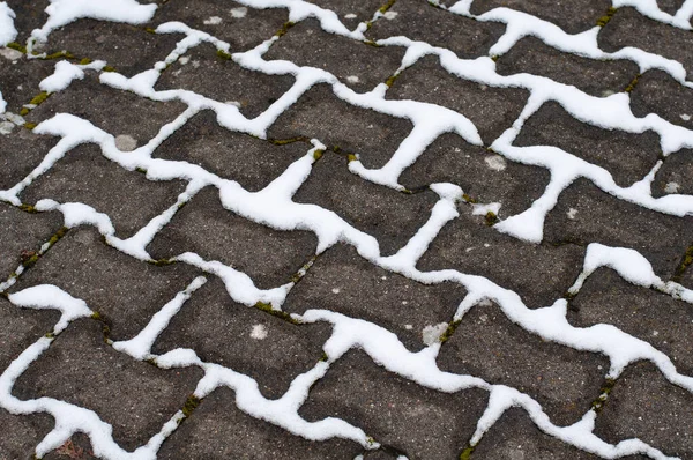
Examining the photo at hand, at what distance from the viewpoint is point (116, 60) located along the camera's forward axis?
10.7ft

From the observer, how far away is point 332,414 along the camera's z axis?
224 centimetres

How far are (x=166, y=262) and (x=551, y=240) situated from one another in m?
1.06

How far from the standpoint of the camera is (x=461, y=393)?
227cm

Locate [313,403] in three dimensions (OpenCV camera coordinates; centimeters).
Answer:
(-8, 42, 227)

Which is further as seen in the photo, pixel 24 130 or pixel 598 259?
pixel 24 130

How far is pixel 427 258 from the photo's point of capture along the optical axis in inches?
102

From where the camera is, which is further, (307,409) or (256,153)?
(256,153)

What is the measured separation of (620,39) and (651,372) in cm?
139

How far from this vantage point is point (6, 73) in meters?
3.24

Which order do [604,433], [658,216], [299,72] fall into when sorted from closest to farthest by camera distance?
[604,433], [658,216], [299,72]

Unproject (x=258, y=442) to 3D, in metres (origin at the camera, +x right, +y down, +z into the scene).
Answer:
(-0.20, 0.49, 2.20)

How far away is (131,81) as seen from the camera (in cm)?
318

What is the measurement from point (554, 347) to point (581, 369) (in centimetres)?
9

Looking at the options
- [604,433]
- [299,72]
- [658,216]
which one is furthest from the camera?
[299,72]

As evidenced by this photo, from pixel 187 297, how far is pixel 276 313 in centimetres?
25

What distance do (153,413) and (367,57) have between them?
149 centimetres

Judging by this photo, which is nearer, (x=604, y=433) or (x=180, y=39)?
(x=604, y=433)

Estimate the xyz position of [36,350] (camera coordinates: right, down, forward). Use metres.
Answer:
(-0.79, 0.31, 2.41)

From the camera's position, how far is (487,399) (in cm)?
226

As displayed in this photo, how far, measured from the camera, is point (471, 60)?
125 inches

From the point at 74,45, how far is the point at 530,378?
6.63 ft

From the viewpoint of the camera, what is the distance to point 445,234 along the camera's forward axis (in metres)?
2.64
